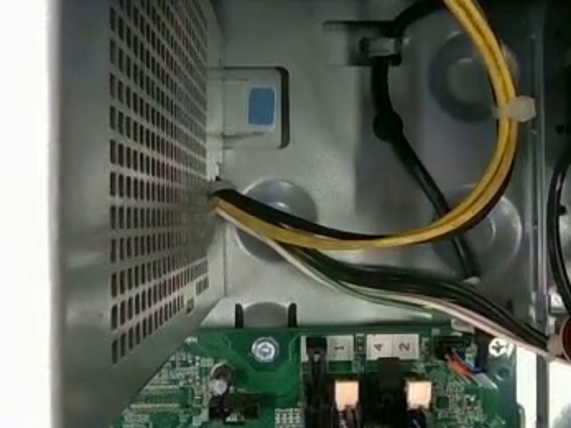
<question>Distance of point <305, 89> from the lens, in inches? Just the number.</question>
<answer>8.5</answer>
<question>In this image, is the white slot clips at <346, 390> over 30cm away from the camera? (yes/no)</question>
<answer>no</answer>
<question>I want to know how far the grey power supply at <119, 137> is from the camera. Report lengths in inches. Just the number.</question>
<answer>3.4</answer>
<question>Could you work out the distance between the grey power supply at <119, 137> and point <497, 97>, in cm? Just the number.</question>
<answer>8.7</answer>
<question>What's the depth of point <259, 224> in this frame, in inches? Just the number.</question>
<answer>7.3</answer>
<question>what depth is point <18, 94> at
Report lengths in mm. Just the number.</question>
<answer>62</answer>
